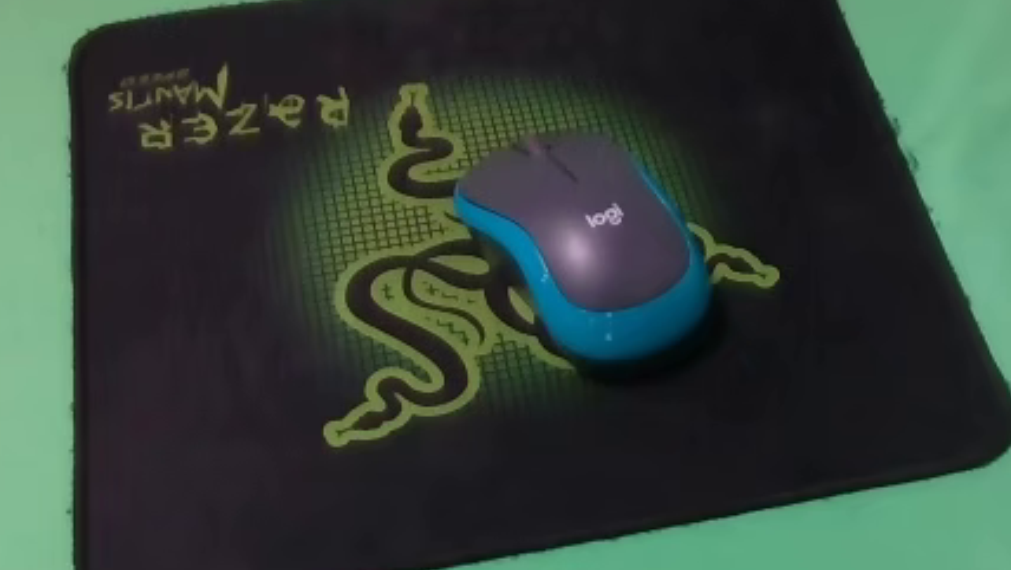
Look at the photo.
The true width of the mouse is two inches.
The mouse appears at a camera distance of sixteen inches.
